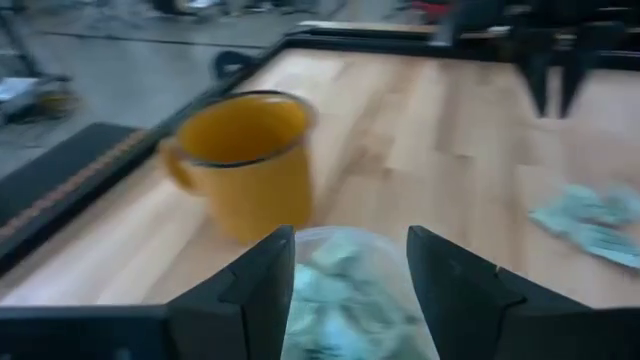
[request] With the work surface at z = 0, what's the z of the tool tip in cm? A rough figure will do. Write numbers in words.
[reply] fourteen centimetres
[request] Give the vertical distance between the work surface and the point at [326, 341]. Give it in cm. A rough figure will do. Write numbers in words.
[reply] nine centimetres
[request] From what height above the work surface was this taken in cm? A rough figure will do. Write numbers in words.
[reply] twenty-two centimetres
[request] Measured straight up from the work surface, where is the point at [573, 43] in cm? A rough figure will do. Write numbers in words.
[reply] eleven centimetres
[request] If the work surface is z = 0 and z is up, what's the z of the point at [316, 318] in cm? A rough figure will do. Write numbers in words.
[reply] nine centimetres
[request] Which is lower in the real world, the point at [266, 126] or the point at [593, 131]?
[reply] the point at [593, 131]
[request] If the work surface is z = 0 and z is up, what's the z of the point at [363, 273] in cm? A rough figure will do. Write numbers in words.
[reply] nine centimetres
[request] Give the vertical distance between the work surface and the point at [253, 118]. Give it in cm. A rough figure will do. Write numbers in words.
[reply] eight centimetres
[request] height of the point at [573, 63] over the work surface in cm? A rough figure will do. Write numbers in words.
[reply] ten centimetres
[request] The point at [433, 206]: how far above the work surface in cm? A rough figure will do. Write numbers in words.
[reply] zero centimetres
